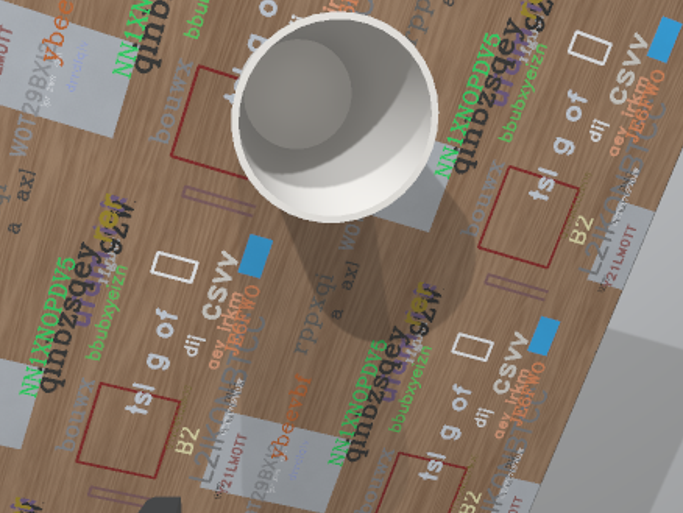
The photo places the cup at pixel (334, 117) at a depth of 0.471 meters.
Measured from the camera, the spot at pixel (674, 237) sits behind the spot at pixel (276, 161) by 0.917 meters.
Judging by eye, the spot at pixel (222, 462) is 0.517 meters from the camera.
Of the spot at pixel (638, 452) and the spot at pixel (325, 49), the more remote from the camera is the spot at pixel (638, 452).
Measured from the camera, the spot at pixel (197, 423) is 0.507 meters away.
Measured in 3D, the distance from the cup at pixel (334, 117) to the spot at pixel (222, 462) is 0.202 meters.
The camera sees the spot at pixel (619, 364) at a depth of 1.398 meters.
